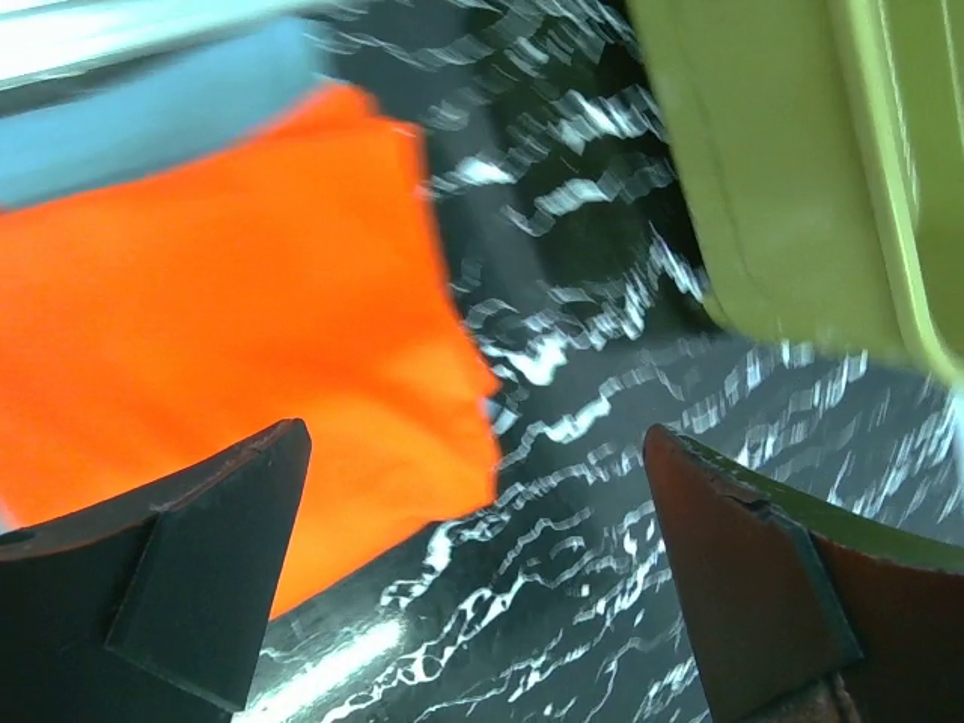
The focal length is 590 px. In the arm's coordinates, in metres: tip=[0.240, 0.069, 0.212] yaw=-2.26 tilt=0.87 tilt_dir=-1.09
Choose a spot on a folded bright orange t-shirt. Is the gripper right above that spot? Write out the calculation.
Folded bright orange t-shirt: pixel (198, 302)
Where the gripper would land: (355, 383)
Error right in the picture ≈ -0.065 m
Error up in the picture ≈ 0.037 m
Picture right, in the arm's axes = (cos(yaw), sin(yaw)) = (cos(-2.26), sin(-2.26)) = (-0.636, -0.772)
Picture up, in the arm's axes = (-sin(yaw), cos(yaw)) = (0.772, -0.636)
Move = error right · picture right + error up · picture up = -0.065 · (-0.636, -0.772) + 0.037 · (0.772, -0.636) = (0.070, 0.027) m
Goal = tip + move = (0.240, 0.069) + (0.070, 0.027) = (0.310, 0.096) m
Distance to move = √(0.070² + 0.027²) = 0.075 m
Lined up (within 0.02 m)? 0.075 ≥ 0.02, so no
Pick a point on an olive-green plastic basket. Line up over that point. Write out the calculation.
Olive-green plastic basket: pixel (768, 164)
Where the gripper would land: (355, 383)
Error right in the picture ≈ 0.228 m
Error up in the picture ≈ 0.120 m
Picture right, in the arm's axes = (cos(yaw), sin(yaw)) = (cos(-2.26), sin(-2.26)) = (-0.636, -0.772)
Picture up, in the arm's axes = (-sin(yaw), cos(yaw)) = (0.772, -0.636)
Move = error right · picture right + error up · picture up = 0.228 · (-0.636, -0.772) + 0.120 · (0.772, -0.636) = (-0.052, -0.252) m
Goal = tip + move = (0.240, 0.069) + (-0.052, -0.252) = (0.188, -0.183) m
Distance to move = √((-0.052)² + (-0.252)²) = 0.257 m
Lined up before the move (within 0.02 m)? 0.257 ≥ 0.02, so no
